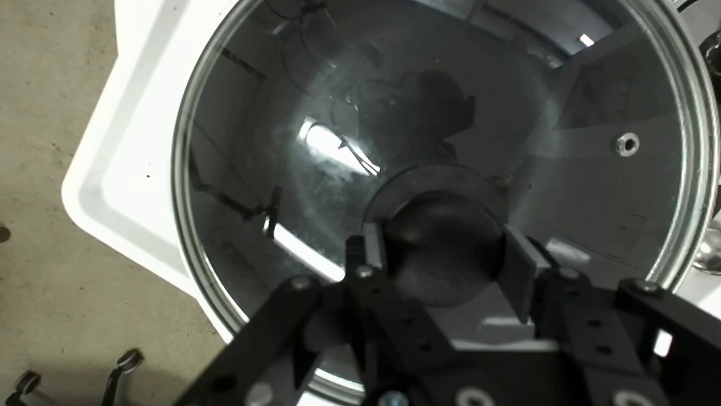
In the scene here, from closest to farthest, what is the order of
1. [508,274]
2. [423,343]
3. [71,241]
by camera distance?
1. [423,343]
2. [508,274]
3. [71,241]

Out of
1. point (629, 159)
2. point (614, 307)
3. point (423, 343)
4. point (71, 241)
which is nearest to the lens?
point (423, 343)

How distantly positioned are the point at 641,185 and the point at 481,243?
10.3cm

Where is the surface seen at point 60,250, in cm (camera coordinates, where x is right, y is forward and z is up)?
(-91.8, 126.7, -14.3)

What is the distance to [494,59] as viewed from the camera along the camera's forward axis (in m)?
0.198

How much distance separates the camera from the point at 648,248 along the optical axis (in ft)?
0.638

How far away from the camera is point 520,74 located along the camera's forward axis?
0.643ft

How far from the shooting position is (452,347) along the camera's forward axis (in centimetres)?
8.8

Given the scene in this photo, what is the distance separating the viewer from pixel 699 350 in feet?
0.326

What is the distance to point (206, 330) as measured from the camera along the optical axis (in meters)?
1.306

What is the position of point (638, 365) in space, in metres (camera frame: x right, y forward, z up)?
(0.057, 0.085, -0.033)

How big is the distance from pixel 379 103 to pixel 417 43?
34mm

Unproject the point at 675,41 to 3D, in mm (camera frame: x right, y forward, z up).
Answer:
(137, 179, 70)

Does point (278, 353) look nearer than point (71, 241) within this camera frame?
Yes

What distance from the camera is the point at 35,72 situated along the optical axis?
43.25 inches

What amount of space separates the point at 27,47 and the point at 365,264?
135.5 cm

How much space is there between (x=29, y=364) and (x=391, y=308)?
71.31 inches

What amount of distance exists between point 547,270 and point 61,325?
164.3 centimetres

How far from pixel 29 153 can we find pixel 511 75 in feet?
4.622

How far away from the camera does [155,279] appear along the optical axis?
1.264 m

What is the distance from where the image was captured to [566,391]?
0.085 metres
